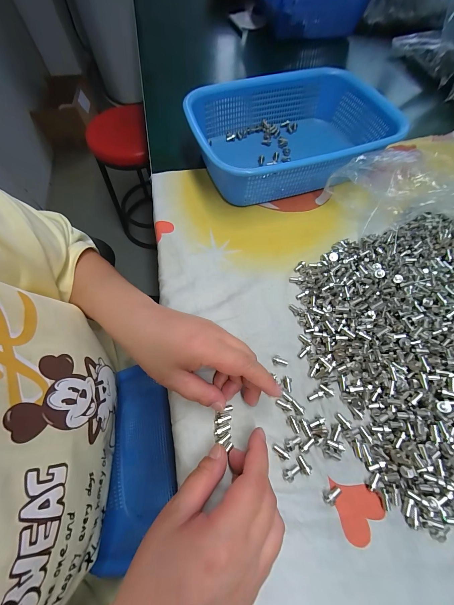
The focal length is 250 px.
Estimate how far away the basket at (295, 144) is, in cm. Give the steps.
Opposite edges: (202, 156), (401, 112)
Actual span ≈ 30.7 cm
Span in the image = √((401 − 202)² + (156 − 112)²) = 204 px
Distance = focal length × actual span ÷ span in the image = 250 × 30.7 ÷ 204 = 37.6 cm
